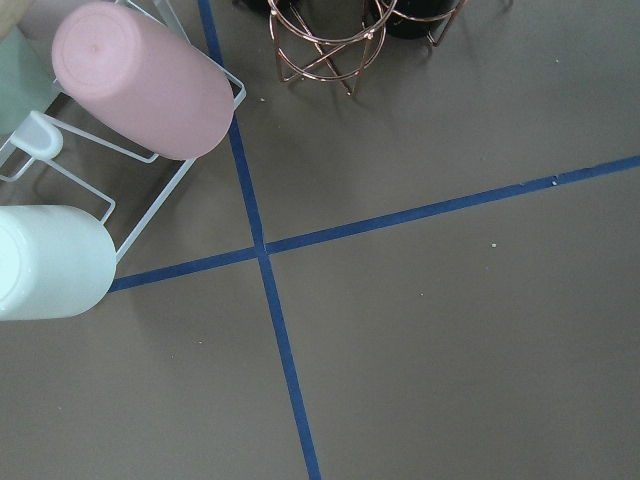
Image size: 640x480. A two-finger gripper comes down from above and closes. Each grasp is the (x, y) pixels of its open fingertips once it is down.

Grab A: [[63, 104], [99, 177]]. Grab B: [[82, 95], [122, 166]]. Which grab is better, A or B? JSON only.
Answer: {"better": "A", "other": "slips"}

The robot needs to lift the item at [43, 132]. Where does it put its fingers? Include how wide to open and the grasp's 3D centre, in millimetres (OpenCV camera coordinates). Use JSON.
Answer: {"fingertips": [[16, 160], [108, 137]], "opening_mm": 54, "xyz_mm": [-147, -54, 264]}

